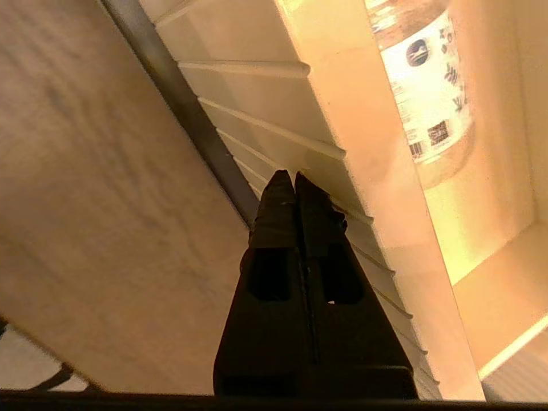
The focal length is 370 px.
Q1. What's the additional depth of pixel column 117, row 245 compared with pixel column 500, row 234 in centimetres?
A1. 17.8 centimeters

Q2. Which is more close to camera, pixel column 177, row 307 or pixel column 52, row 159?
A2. Pixel column 52, row 159

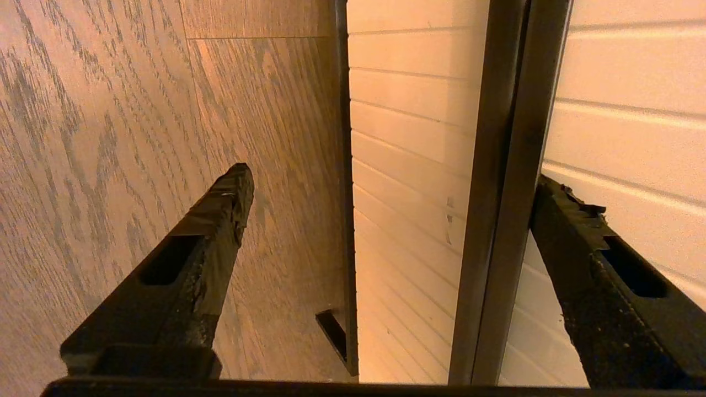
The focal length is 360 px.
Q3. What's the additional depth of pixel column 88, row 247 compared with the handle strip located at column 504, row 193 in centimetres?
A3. 18.4 centimeters

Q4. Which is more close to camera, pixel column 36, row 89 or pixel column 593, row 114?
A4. Pixel column 593, row 114

